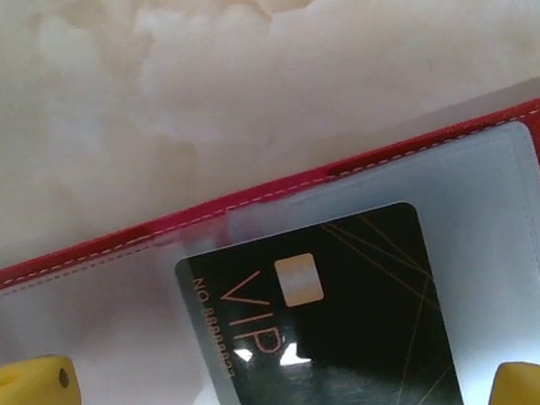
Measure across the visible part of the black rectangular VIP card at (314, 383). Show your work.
True size ≈ 5.0 cm
Edges: (240, 402), (449, 350)
Size in the image = √((449 − 240)² + (402 − 350)²) = 215 px
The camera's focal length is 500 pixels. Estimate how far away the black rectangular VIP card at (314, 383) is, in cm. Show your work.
Depth = focal length × true size / size in the image = 500 × 5.0 / 215 = 11.6 cm
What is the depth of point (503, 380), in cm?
9.0
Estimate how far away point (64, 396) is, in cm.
8.9
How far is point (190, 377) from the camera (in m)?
0.123
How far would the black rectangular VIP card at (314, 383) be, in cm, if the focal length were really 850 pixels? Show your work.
Depth = focal length × true size / size in the image = 850 × 5.0 / 215 = 19.8 cm
